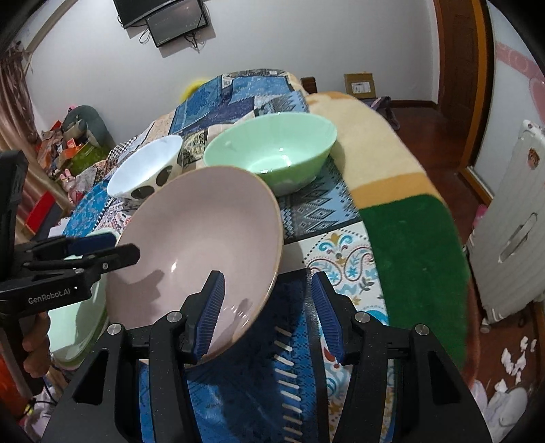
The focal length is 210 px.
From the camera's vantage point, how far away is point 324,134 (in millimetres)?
207

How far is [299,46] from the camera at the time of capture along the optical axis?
108.2 centimetres

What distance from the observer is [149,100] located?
1.255 meters

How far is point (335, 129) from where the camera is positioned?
19.1cm

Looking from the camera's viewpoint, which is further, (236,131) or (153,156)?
(153,156)

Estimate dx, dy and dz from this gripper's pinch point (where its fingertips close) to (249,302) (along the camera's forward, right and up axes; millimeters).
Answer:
(2, -12, -13)

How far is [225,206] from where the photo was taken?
17.6 cm

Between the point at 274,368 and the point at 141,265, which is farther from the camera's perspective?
the point at 141,265

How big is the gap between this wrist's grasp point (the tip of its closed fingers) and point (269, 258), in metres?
0.017

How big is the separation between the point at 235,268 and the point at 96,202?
45.3cm

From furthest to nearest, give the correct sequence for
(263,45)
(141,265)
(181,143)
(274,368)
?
1. (263,45)
2. (181,143)
3. (141,265)
4. (274,368)

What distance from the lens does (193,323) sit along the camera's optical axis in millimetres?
72

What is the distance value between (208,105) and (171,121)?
201 millimetres

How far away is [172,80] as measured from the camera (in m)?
1.183

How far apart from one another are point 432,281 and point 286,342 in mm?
106

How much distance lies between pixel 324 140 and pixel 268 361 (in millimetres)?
206

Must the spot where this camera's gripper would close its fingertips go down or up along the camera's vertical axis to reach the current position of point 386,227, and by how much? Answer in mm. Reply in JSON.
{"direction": "up", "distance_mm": 36}

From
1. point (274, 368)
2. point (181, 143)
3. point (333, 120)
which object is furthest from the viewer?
point (181, 143)

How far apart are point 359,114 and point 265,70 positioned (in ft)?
2.043

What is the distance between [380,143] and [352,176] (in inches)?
2.37

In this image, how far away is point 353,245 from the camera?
5.58 inches

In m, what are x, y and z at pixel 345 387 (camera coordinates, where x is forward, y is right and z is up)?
(0.094, 0.048, -0.099)

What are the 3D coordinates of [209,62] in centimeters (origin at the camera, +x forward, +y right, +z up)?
(112.6, -40.5, 117.1)

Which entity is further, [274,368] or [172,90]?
[172,90]

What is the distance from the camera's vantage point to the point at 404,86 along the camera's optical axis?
1.263 metres

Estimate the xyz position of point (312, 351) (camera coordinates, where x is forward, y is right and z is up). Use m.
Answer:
(0.114, 0.029, -0.079)

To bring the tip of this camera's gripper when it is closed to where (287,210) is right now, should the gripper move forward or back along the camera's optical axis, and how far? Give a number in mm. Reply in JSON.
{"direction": "forward", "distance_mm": 57}
